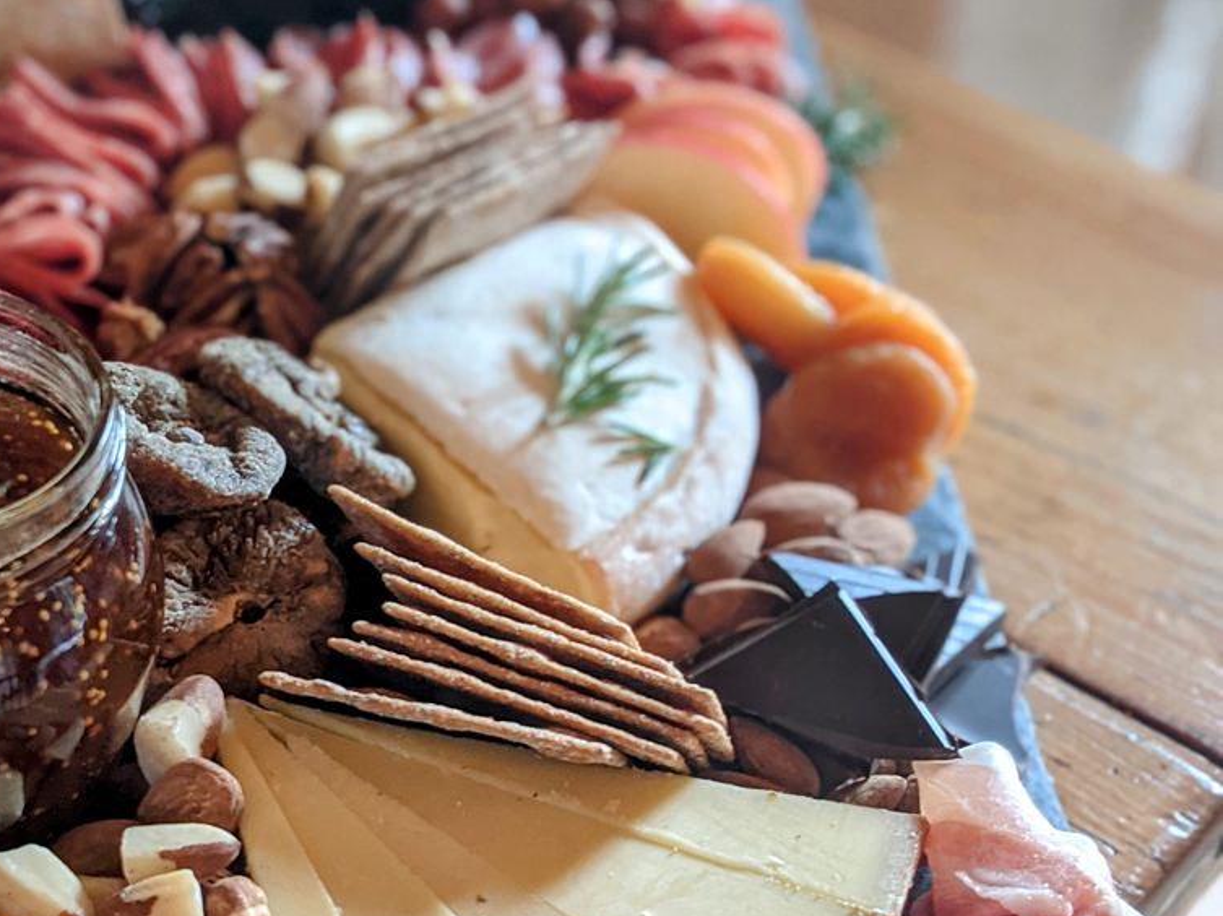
1. Is the gap between the camera and the seeded cracker at (439,720) smaller than 8in?
no
2. how far away is the surface at (220,562) from the seeded cracker at (439,720)
In inches, please. No need to be exact. Number only.
2
3. How far does the surface at (220,562) lie from the point of view of this shot in inches? No need to be exact. Number only.
19
4. What is the distance between the camera and the surface at (728,913) in inches? No need to be exact. Number only.
17
